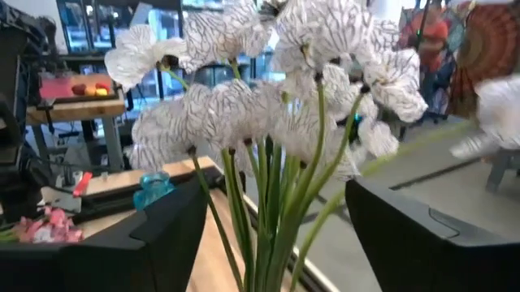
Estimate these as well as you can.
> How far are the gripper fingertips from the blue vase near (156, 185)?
approx. 35 centimeters
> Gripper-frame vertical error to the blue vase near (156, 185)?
down: 15 centimeters
